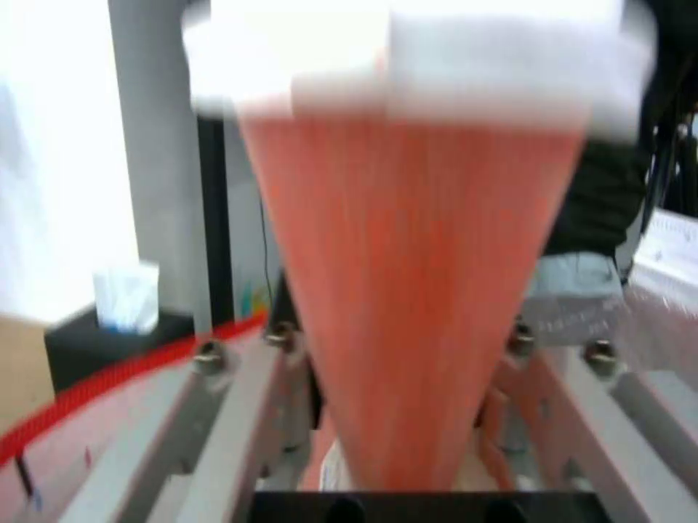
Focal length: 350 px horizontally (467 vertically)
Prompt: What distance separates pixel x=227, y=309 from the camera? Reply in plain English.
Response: The depth of pixel x=227, y=309 is 33 inches.

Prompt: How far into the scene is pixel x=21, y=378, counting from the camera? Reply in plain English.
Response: Pixel x=21, y=378 appears at a camera distance of 25 inches.

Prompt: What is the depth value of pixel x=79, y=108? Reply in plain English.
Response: The distance between the lens and pixel x=79, y=108 is 26 inches.

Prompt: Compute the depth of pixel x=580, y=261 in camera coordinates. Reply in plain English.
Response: The range from the camera to pixel x=580, y=261 is 33 inches.

